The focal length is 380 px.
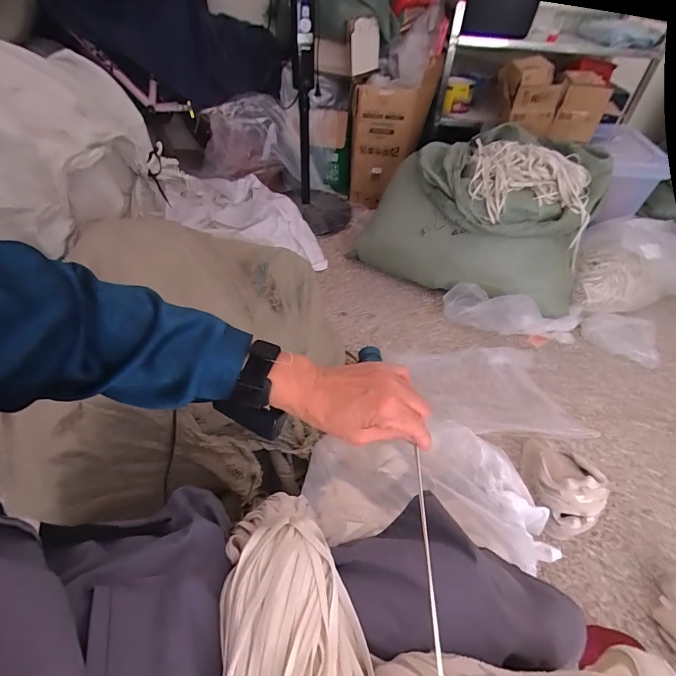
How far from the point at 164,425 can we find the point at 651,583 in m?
0.93

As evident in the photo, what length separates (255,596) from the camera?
0.30 metres

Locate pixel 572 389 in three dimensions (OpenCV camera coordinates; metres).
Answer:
(0.632, 0.138, 1.021)

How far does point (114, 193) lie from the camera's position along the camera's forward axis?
790 mm

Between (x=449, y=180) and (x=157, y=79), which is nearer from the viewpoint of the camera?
(x=449, y=180)

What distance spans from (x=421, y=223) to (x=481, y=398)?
1.831 feet

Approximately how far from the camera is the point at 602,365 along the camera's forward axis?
1.07 meters

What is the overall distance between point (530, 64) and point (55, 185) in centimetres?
132.4

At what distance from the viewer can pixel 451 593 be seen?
0.34 metres

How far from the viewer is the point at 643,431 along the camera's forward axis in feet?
3.11

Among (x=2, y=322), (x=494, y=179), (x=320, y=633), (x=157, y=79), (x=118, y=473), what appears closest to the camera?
(x=2, y=322)

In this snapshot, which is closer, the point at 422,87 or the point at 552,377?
the point at 552,377

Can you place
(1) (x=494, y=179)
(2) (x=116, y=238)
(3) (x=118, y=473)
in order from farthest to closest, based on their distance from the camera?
(1) (x=494, y=179) → (2) (x=116, y=238) → (3) (x=118, y=473)

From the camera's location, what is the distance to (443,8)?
1234 millimetres

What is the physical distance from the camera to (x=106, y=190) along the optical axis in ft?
2.56

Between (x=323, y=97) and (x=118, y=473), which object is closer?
(x=118, y=473)

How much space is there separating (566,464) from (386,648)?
631 mm

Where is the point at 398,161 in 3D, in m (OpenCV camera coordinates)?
(0.221, -0.644, 1.380)

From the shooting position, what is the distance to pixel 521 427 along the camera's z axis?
0.93 meters

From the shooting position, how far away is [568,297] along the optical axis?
3.716 ft

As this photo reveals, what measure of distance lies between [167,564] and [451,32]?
5.065 ft

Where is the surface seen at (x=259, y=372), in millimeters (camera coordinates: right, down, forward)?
(-68, 30, 327)

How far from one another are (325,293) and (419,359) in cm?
38.2
